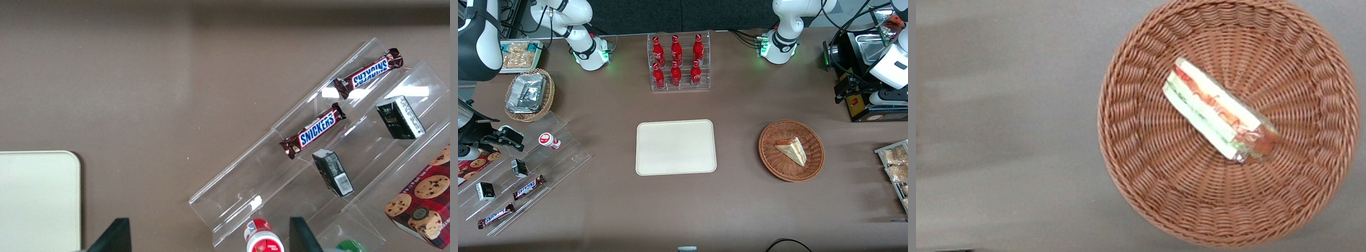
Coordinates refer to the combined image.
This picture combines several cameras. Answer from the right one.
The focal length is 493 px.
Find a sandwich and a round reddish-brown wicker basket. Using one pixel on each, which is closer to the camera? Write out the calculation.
Sandwich: pixel (1219, 112), depth ≈ 50.6 cm
Round reddish-brown wicker basket: pixel (1157, 186), depth ≈ 59.8 cm
Depths: 50.6 < 59.8
Answer: sandwich
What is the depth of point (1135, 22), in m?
0.599
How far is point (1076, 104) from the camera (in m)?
0.613
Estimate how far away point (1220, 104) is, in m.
0.509
